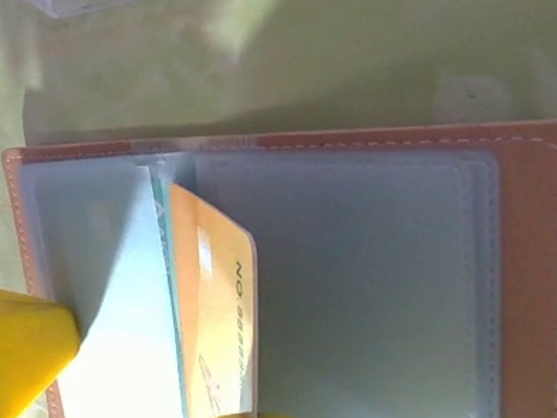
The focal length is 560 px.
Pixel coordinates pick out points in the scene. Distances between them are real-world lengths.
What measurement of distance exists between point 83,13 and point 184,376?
9.8cm

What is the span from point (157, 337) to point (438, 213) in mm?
83

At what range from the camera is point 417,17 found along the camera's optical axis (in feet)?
0.311

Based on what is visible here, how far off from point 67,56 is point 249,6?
0.064 m

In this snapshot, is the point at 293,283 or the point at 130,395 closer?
the point at 293,283

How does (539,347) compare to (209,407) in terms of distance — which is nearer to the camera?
(539,347)

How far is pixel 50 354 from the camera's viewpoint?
14.7 centimetres

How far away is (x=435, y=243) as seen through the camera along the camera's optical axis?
0.101m

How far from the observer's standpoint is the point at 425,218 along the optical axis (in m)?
0.101

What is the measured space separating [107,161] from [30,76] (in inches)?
1.75

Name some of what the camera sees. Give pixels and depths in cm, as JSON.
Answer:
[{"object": "orange card", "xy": [213, 297], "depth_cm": 12.2}]

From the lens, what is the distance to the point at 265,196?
120 mm

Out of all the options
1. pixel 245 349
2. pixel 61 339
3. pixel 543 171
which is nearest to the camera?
pixel 543 171

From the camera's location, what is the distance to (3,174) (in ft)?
0.601

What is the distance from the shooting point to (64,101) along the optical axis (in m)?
0.155

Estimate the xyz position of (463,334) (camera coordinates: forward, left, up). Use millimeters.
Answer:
(101, -33, -23)

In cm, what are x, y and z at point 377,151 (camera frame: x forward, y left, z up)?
(10.4, -1.8, 1.1)

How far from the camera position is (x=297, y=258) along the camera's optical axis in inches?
4.68
